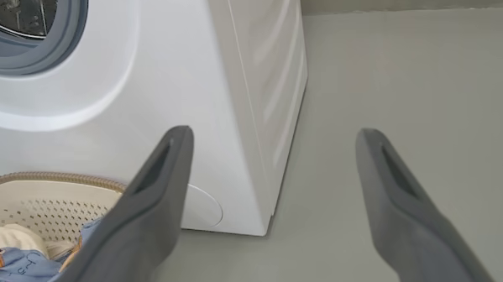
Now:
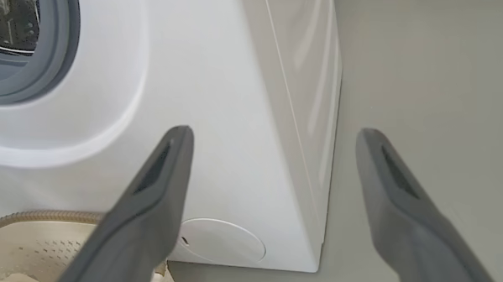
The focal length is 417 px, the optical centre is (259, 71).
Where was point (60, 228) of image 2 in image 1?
[52, 187]
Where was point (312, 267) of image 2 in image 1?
[261, 231]
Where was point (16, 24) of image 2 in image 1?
[23, 16]
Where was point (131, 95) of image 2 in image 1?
[121, 73]
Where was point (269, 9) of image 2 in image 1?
[231, 14]
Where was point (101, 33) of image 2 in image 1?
[102, 23]
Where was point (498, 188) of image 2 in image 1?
[422, 181]
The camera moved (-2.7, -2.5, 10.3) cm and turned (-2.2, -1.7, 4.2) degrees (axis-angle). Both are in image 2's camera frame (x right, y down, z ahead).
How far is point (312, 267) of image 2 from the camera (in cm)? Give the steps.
In image 1: (261, 231)
Lens distortion: small
Without the rotation = (261, 231) rotated by (2.2, 1.7, -4.2) degrees = (284, 212)
Shift in y = 212 - 267 = -55 px
Pixels from centre = 212 - 71 = 141 px
Depth = (focal length * move down - pixels from centre * move ahead) / shift = (417 * (-2.5) - 141 * 10.3) / (-55) = (-1042.5 - 1452.3) / (-55) = -2494.8 / (-55) = 45.4 cm
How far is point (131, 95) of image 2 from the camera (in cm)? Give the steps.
In image 1: (121, 73)
Lens distortion: small
Without the rotation = (121, 73) rotated by (2.2, 1.7, -4.2) degrees = (135, 67)
Shift in y = 67 - 95 = -28 px
Pixels from centre = 67 - 71 = -4 px
Depth = (focal length * move down - pixels from centre * move ahead) / shift = (417 * (-2.5) - (-4) * 10.3) / (-28) = (-1042.5 - (-41.2)) / (-28) = -1001.3 / (-28) = 35.8 cm
